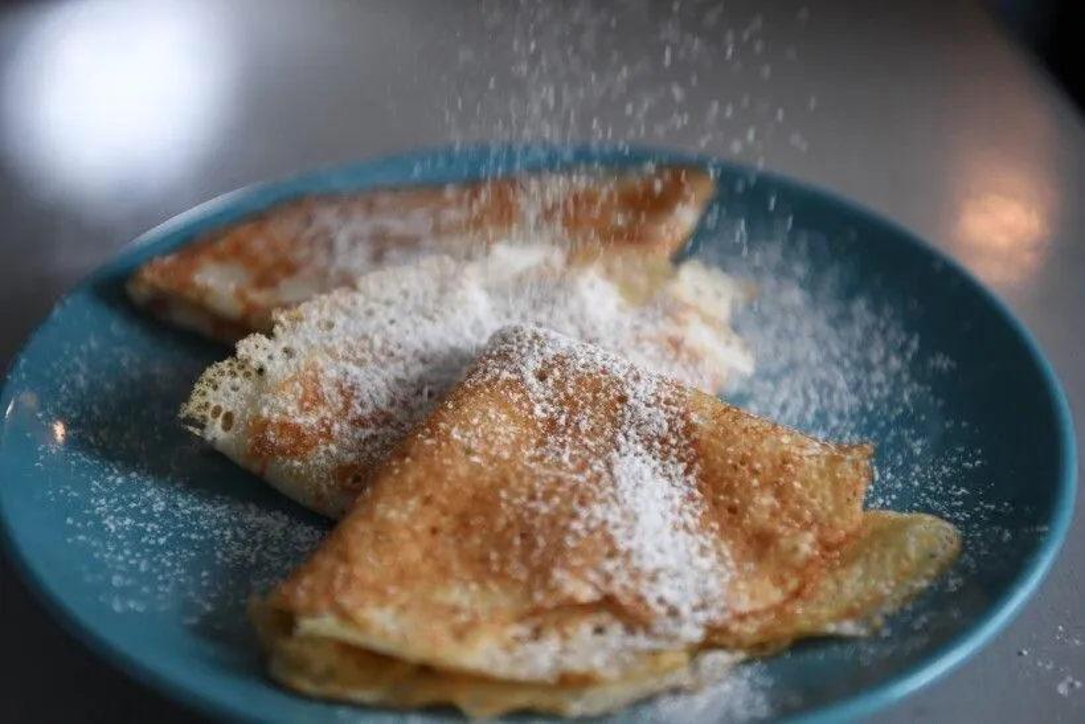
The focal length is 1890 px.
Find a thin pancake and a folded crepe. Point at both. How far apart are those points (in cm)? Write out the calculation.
Thin pancake: pixel (573, 523), depth: about 37.6 cm
Folded crepe: pixel (410, 232), depth: about 48.5 cm
Difference across the image: about 7.7 cm
Depth difference = 48.5 - 37.6 = 10.9 cm
Distance = sqrt(difference across the image^2 + depth difference^2) = sqrt(7.7^2 + 10.9^2) = 13.3 cm
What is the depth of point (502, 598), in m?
0.366
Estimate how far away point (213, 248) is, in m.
0.477
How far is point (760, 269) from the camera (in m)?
0.491
